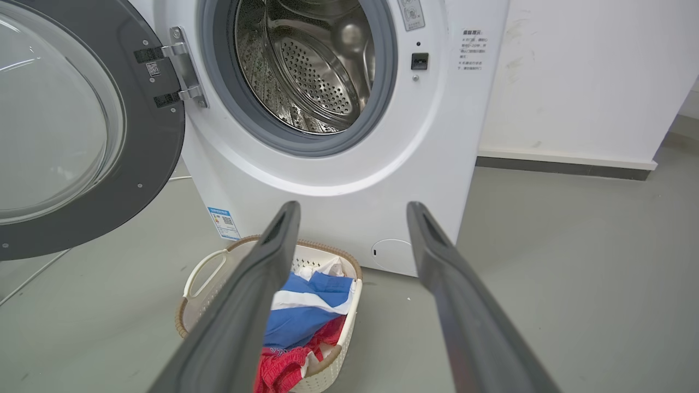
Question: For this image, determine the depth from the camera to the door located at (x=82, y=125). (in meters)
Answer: 0.398 m.

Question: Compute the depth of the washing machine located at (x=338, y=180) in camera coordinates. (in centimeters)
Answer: Depth: 53.5 cm.

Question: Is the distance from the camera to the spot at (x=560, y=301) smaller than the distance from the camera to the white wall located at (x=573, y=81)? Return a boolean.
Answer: True

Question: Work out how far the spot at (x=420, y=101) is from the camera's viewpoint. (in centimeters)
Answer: I'd estimate 40.3 cm.

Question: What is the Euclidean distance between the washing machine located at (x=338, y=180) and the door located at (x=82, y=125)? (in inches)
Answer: Around 16.5 in, point to point.

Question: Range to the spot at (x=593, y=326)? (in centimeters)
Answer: Looks like 52.2 cm.

